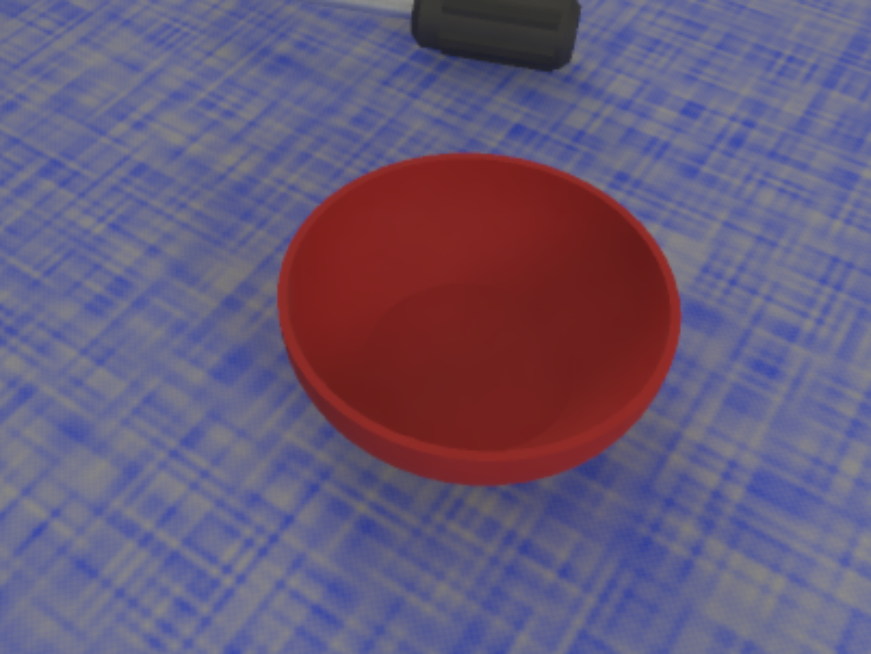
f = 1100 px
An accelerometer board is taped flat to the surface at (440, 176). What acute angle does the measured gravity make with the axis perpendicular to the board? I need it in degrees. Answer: Roughly 84°
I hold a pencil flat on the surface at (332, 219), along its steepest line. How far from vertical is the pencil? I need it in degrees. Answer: Roughly 8°
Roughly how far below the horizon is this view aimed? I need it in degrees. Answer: Roughly 51°
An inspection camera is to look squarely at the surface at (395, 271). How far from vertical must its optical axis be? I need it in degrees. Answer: Roughly 38°
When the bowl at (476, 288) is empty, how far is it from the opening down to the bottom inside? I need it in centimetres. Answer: Roughly 2.9 centimeters
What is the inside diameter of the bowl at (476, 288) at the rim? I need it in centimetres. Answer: Roughly 8.8 centimeters
